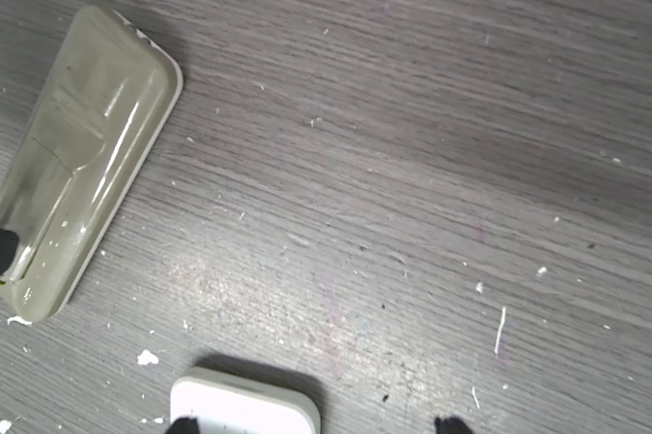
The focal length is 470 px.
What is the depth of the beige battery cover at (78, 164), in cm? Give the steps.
True size: about 12.9 cm
Edge pixels: (15, 308), (138, 30)
Size in the image = sqrt((138 - 15)^2 + (308 - 30)^2) = 304 px
Distance = focal length * true size / size in the image = 470 * 12.9 / 304 = 19.9 cm
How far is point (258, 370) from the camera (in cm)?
19.8
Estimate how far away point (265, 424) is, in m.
0.185
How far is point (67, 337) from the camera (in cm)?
22.7
